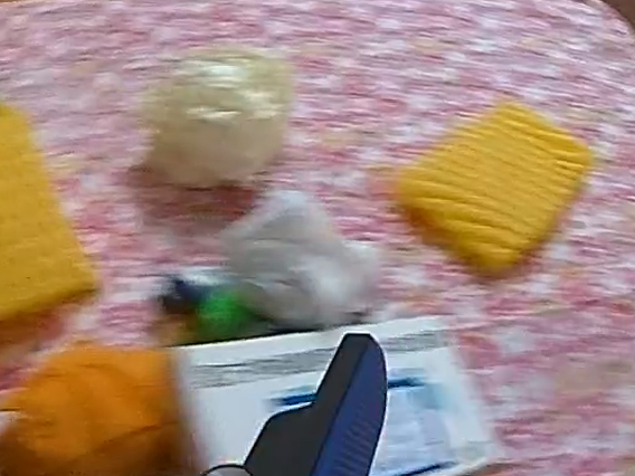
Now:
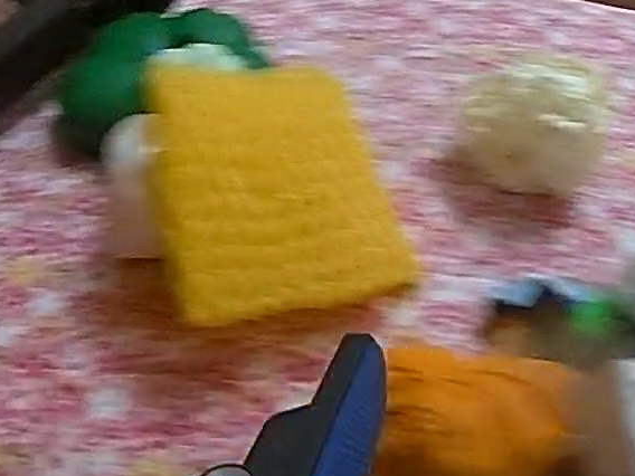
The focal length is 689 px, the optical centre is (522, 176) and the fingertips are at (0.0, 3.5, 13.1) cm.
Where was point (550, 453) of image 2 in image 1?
[140, 438]
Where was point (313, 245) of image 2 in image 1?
out of view
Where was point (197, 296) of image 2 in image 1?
out of view
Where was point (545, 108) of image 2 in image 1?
[192, 103]
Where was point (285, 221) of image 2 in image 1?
out of view
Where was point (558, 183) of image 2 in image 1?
[230, 174]
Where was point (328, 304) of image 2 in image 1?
[6, 316]
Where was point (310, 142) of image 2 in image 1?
out of view
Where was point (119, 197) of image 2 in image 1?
out of view
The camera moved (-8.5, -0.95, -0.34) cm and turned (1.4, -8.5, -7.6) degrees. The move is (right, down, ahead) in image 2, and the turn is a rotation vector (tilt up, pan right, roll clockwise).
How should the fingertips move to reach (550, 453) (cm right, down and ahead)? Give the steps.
In image 1: (140, 438)
Lens distortion: too large to triangulate
Depth ≈ 15.5 cm
Right of the camera ≈ 0.7 cm
Down from the camera ≈ 6.6 cm
Offset = (right, down, depth) − fingertips = (0.7, 6.6, 15.5) − (0.0, 3.5, 13.1) = (0.7, 3.1, 2.4) cm
Between the fingers? no
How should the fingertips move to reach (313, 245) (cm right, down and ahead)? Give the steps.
In image 1: out of view, so can't triangulate
Depth ≈ 19.5 cm
Right of the camera ≈ -6.2 cm
Down from the camera ≈ 2.1 cm
Offset = (right, down, depth) − fingertips = (-6.2, 2.1, 19.5) − (0.0, 3.5, 13.1) = (-6.2, -1.4, 6.4) cm
Between the fingers? no
